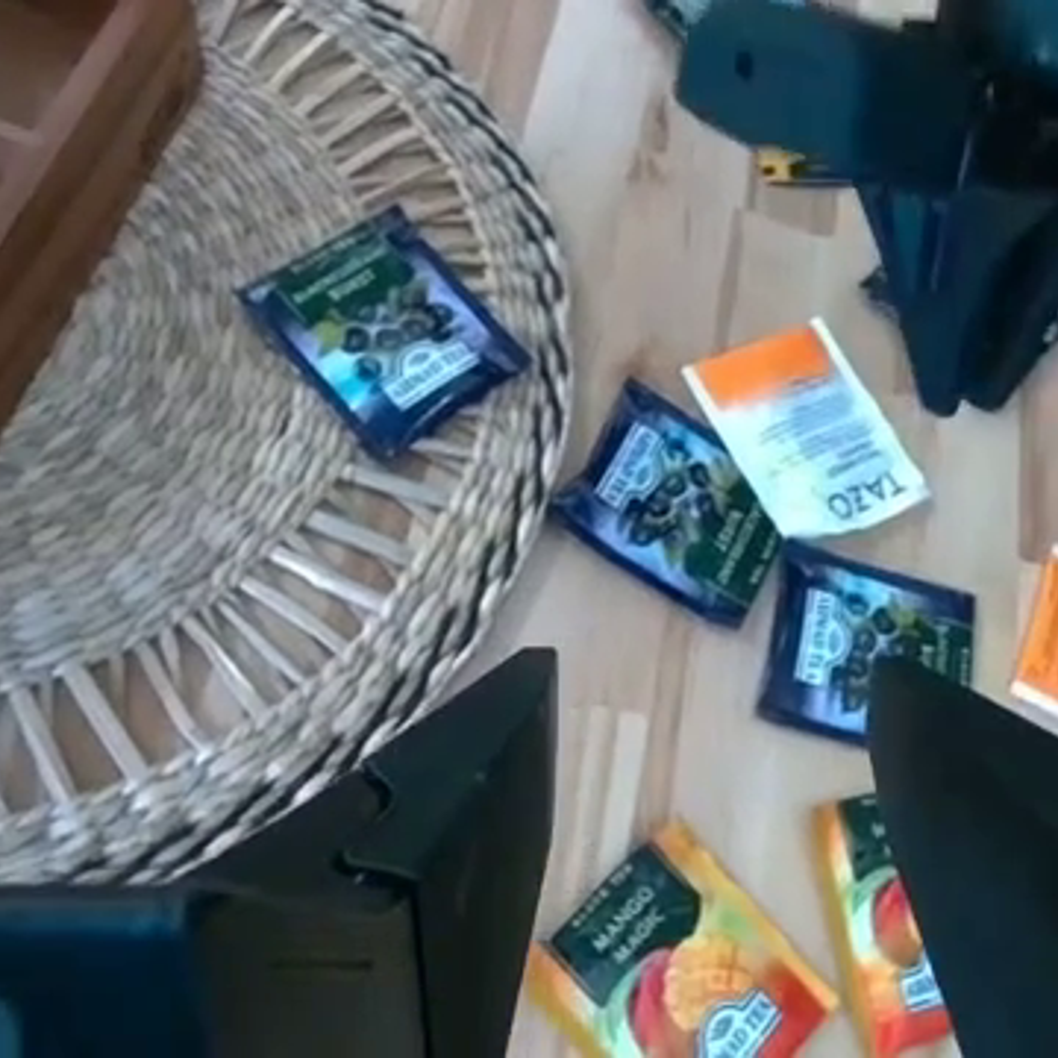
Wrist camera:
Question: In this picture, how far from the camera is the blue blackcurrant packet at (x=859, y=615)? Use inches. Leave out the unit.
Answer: 13.0

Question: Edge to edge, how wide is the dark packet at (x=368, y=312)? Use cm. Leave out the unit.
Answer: 7.4

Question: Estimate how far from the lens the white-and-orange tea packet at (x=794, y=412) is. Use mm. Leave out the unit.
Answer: 355

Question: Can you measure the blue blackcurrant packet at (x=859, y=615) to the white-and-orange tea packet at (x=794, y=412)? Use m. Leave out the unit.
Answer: 0.080

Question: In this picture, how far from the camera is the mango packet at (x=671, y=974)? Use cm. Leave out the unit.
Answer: 27.5

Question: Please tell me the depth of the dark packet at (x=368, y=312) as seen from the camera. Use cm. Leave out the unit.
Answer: 31.5

